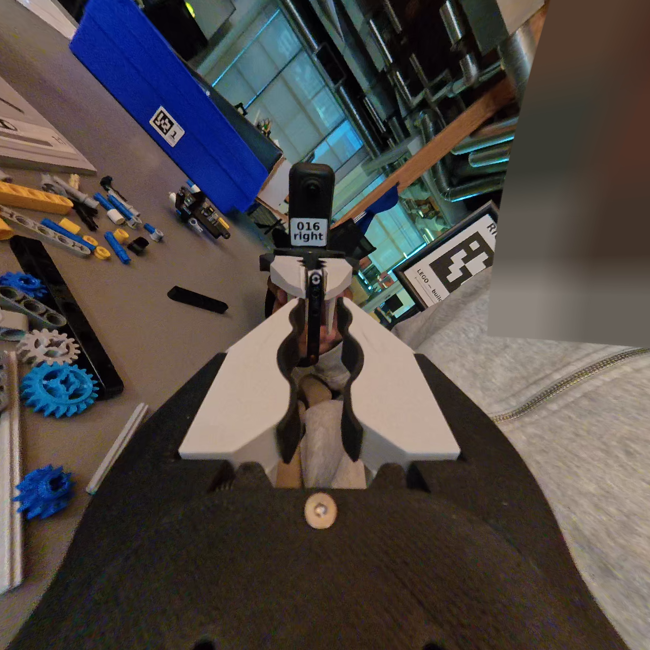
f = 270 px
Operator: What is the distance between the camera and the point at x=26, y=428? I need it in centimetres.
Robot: 9.0 cm.
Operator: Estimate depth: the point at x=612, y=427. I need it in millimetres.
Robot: 167 mm.
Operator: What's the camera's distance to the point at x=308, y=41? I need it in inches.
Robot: 179.4 in.
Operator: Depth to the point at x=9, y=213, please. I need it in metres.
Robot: 0.131 m.
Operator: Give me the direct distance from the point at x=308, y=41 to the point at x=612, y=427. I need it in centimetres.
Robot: 652.2 cm.
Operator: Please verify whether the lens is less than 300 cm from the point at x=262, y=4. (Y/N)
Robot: N.
